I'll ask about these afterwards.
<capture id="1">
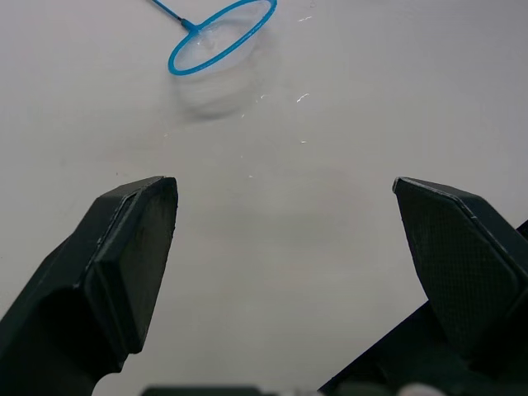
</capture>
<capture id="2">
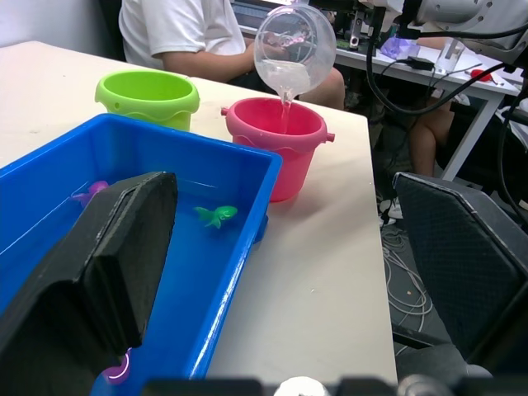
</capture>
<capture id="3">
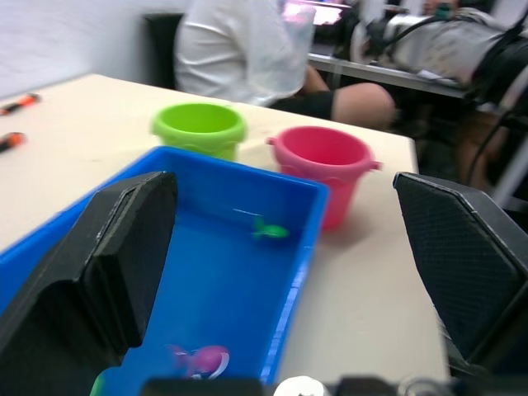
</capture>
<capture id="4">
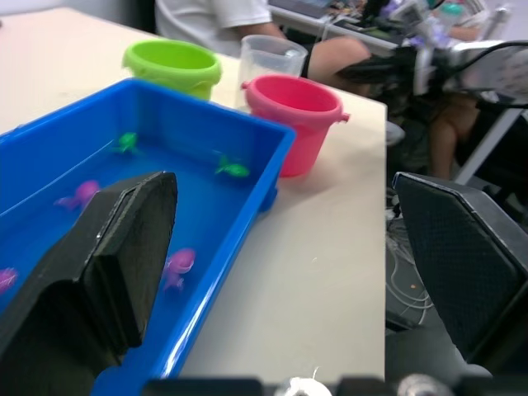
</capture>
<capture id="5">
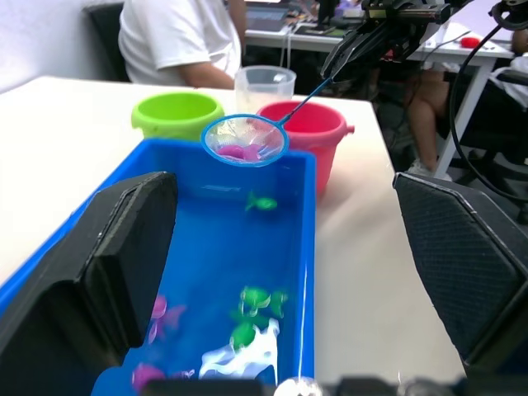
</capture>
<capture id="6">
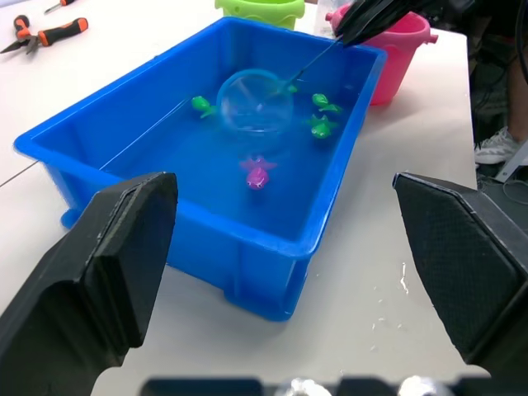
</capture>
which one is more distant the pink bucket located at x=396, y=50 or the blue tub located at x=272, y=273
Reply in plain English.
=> Of the pair the pink bucket located at x=396, y=50 and the blue tub located at x=272, y=273, the one farther out is the pink bucket.
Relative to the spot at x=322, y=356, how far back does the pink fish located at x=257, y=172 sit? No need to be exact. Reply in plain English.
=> The additional distance from the camera to the pink fish located at x=257, y=172, beyond the spot at x=322, y=356, is 78 mm.
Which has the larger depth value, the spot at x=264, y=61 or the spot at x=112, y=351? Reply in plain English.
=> Comparing the spot at x=112, y=351 and the spot at x=264, y=61, the more distant object is the spot at x=264, y=61.
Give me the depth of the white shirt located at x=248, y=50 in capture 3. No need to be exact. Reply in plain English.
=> By my estimate, the white shirt located at x=248, y=50 in capture 3 is 866 mm from the camera.
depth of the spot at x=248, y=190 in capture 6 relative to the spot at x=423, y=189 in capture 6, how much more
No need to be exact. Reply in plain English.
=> With the spot at x=423, y=189 in capture 6 set to zero depth, the spot at x=248, y=190 in capture 6 sits at 178 mm.
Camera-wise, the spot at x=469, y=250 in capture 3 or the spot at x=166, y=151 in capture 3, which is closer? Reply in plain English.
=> The spot at x=469, y=250 in capture 3 and the spot at x=166, y=151 in capture 3 differ in depth, and the closer of them is the spot at x=469, y=250 in capture 3.
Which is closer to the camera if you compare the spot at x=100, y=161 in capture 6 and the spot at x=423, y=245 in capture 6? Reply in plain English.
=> For the spot at x=100, y=161 in capture 6 versus the spot at x=423, y=245 in capture 6, closer to the camera is the spot at x=423, y=245 in capture 6.
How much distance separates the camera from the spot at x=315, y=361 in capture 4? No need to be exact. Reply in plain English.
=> The z-distance from the camera to the spot at x=315, y=361 in capture 4 is 221 mm.
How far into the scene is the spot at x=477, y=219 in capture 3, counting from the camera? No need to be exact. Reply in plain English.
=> Relative to the camera, the spot at x=477, y=219 in capture 3 sits at a depth of 65 mm.
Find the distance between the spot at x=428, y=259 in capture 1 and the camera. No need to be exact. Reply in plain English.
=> The distance between the camera and the spot at x=428, y=259 in capture 1 comes out to 83 mm.
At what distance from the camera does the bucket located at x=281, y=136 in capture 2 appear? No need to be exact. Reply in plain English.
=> The range from the camera to the bucket located at x=281, y=136 in capture 2 is 316 mm.
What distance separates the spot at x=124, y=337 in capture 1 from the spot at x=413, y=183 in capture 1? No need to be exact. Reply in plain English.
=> A string stretched from the spot at x=124, y=337 in capture 1 to the spot at x=413, y=183 in capture 1 would measure 77 mm.
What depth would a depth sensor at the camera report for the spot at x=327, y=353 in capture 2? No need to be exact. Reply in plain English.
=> From the lens, the spot at x=327, y=353 in capture 2 is about 231 mm away.
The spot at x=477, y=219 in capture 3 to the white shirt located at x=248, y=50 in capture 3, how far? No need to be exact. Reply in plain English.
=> The estimated distance from the white shirt located at x=248, y=50 in capture 3 to the spot at x=477, y=219 in capture 3 is 900 mm.
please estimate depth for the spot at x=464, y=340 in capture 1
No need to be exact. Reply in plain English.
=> The camera is separated from the spot at x=464, y=340 in capture 1 by 66 mm.
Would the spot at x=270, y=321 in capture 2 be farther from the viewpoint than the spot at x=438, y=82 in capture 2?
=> No
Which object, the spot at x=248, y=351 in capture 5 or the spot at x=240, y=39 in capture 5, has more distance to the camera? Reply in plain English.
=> Between the spot at x=248, y=351 in capture 5 and the spot at x=240, y=39 in capture 5, the one lying at greater depth is the spot at x=240, y=39 in capture 5.
